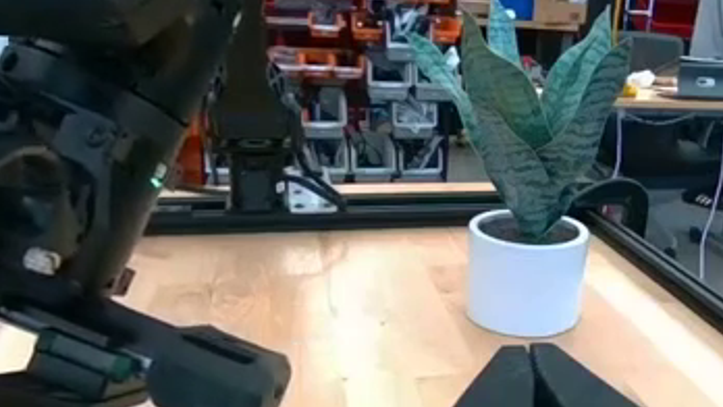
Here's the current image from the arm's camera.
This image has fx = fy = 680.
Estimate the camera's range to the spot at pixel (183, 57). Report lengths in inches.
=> 9
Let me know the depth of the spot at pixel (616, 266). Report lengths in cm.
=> 62
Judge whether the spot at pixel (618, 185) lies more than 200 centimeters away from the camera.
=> no
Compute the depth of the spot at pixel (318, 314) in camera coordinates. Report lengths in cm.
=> 54
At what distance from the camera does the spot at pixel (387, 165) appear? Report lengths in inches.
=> 92
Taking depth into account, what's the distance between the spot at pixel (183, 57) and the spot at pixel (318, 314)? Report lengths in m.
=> 0.34
